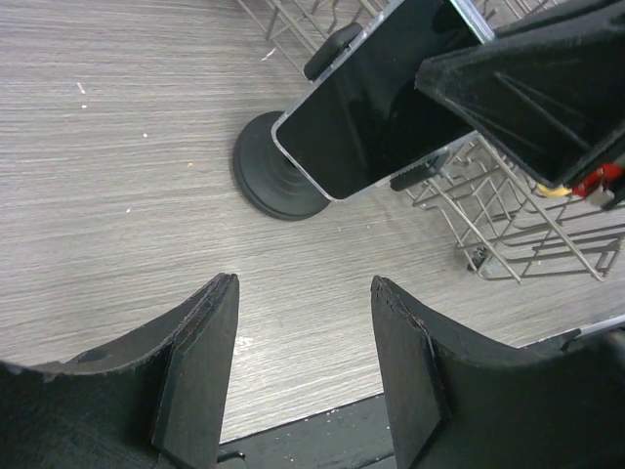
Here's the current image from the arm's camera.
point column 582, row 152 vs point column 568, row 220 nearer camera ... point column 582, row 152
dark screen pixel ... column 375, row 112
